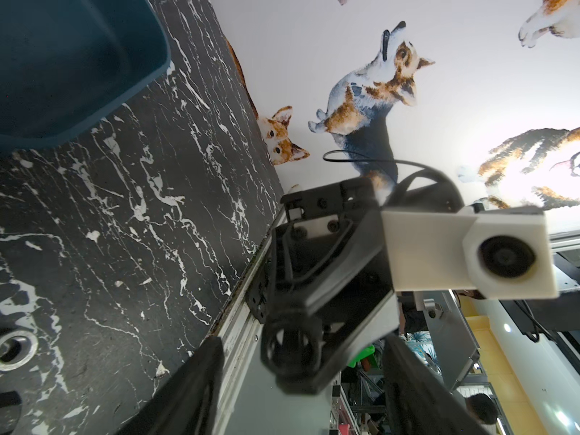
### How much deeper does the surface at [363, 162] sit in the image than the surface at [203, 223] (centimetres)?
About 27.3 cm further away.

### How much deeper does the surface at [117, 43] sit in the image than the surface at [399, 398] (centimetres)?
About 23.1 cm further away.

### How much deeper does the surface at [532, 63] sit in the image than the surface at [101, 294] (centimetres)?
About 23.5 cm further away.

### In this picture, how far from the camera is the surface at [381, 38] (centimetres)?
Approximately 53.7 cm.

